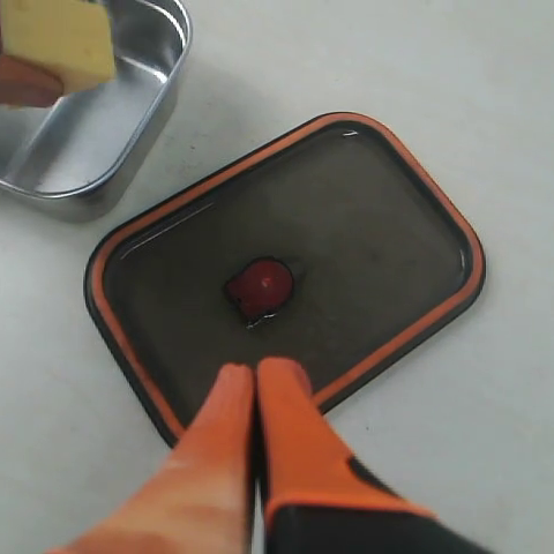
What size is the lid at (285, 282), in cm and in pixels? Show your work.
Physical size ~ 22.3 cm
Opposite edges: (125, 373), (443, 194)
Size in the image = sqrt((443 - 125)**2 + (373 - 194)**2) = 365 px
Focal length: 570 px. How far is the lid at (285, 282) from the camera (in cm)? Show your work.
Distance from the camera = focal length * physical size / size in the image = 570 * 22.3 / 365 = 34.8 cm
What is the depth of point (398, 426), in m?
0.33
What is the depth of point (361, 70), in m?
0.41
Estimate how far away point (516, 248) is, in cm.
38.0
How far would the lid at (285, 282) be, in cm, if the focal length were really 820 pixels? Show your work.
Distance from the camera = focal length * physical size / size in the image = 820 * 22.3 / 365 = 50.1 cm
